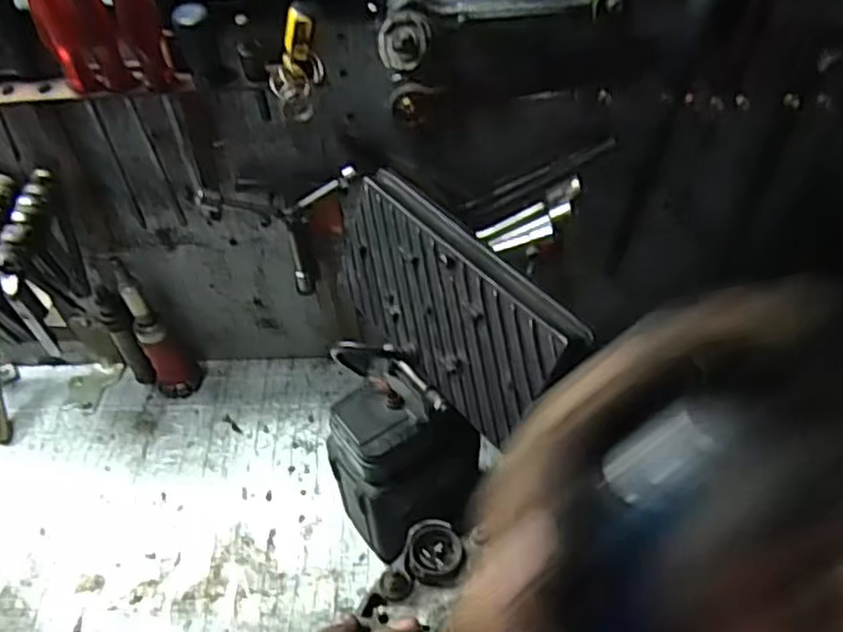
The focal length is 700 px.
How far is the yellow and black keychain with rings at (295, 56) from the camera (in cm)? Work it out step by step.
Edges: (314, 19), (283, 115)
Physical size ≈ 7.0 cm
Size in pixels = √((314 - 283)² + (115 - 19)²) = 101 px
Distance from the camera = focal length × physical size / size in pixels = 700 × 7.0 / 101 = 48.5 cm
